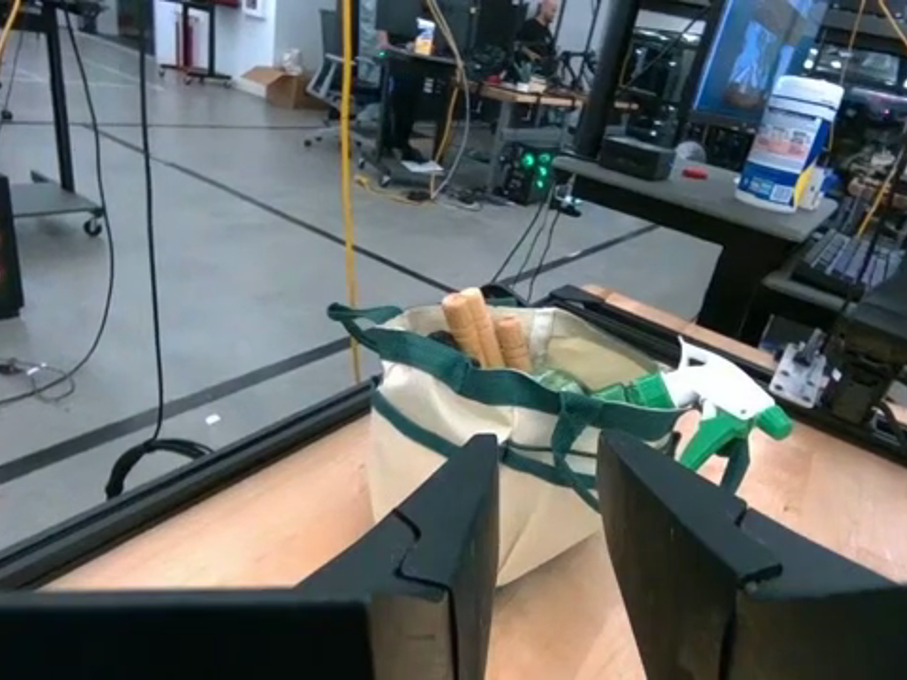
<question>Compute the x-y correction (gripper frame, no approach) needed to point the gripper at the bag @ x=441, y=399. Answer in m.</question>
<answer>It's 0.036 meters to the left and 0.090 meters down.</answer>
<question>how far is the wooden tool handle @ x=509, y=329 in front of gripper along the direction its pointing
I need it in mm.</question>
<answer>308 millimeters along the approach axis.</answer>
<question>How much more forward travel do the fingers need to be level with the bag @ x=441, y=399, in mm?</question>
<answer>215 millimeters.</answer>
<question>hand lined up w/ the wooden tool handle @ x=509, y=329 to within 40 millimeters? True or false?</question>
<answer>False.</answer>
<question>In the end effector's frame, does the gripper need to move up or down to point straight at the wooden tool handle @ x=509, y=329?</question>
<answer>Move down.</answer>
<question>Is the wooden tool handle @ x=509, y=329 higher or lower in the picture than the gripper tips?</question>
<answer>The wooden tool handle @ x=509, y=329 is higher in the picture.</answer>
